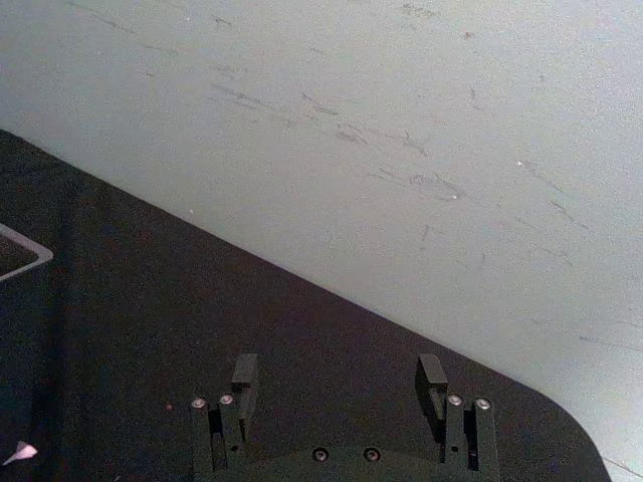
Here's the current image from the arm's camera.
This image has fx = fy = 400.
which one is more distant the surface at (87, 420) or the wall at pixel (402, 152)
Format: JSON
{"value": "wall at pixel (402, 152)"}

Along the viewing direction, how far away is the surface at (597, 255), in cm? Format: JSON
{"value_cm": 36.7}

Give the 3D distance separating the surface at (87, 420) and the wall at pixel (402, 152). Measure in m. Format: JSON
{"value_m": 0.328}

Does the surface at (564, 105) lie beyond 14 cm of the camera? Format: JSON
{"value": true}

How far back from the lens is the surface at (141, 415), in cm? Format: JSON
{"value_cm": 24.9}

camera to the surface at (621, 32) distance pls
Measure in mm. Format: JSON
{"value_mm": 305}

